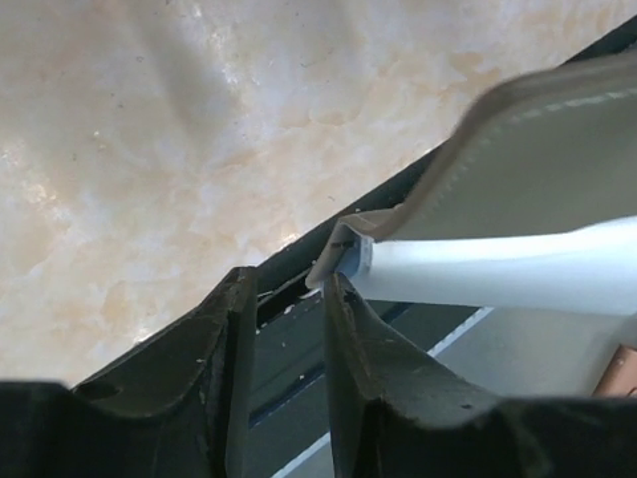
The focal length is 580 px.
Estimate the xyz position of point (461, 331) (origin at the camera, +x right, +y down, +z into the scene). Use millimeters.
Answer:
(112, 72, 464)

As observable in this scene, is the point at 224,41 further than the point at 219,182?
No

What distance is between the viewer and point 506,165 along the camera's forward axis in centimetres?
7.8

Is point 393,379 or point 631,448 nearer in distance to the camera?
point 631,448

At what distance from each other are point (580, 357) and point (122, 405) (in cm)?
61.5

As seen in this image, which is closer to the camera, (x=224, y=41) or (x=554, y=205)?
(x=554, y=205)

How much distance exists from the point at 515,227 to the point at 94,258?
0.726 feet

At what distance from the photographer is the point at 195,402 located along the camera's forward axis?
7.8 cm

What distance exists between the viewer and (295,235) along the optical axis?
0.34m

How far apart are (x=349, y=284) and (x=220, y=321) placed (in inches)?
1.43

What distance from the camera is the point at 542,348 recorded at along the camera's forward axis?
550 mm

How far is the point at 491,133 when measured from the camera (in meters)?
0.07

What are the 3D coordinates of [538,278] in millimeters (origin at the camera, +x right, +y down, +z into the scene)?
(56, 10, 152)

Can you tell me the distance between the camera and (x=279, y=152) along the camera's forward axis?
310 mm

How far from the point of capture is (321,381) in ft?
1.29

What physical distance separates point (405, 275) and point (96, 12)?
178mm

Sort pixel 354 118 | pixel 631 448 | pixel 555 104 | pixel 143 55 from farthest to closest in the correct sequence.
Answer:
pixel 354 118 → pixel 143 55 → pixel 555 104 → pixel 631 448

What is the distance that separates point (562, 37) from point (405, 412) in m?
0.41

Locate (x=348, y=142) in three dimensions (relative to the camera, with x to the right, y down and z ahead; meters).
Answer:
(0.017, -0.056, 0.334)

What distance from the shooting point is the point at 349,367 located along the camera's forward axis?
9.4 centimetres

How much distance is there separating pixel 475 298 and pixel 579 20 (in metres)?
0.34

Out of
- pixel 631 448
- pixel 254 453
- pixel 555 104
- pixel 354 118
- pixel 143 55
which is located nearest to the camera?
pixel 631 448

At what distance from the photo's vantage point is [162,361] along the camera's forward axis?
86 millimetres
